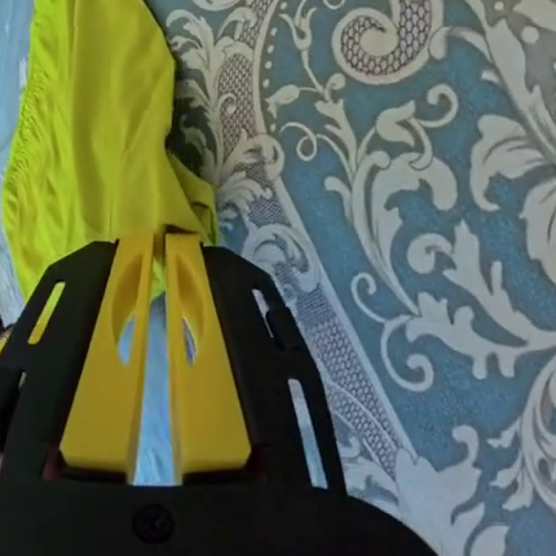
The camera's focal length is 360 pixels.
Q1. is the camera less than 60 mm away from point (x=445, y=455)
(yes/no)
A1. No.

Q2. is the camera less than 110 mm away from point (x=360, y=340)
(yes/no)
A2. No.

Q3. is the camera less than 100 mm away from point (x=175, y=45)
(yes/no)
A3. No.

Q4. is the camera less than 250 mm away from point (x=374, y=362)
(yes/no)
A4. Yes.

Q5. is the camera less than 200 mm away from point (x=423, y=291)
(yes/no)
A5. Yes.

Q6. is the camera less than 70 mm away from point (x=400, y=343)
(yes/no)
A6. No.

Q7. What distance is point (x=475, y=212) from the camera at?
A7. Roughly 114 mm from the viewpoint.

Q8. Distance, point (x=475, y=212) to point (x=360, y=340)?
A8. Best guess: 68 mm.

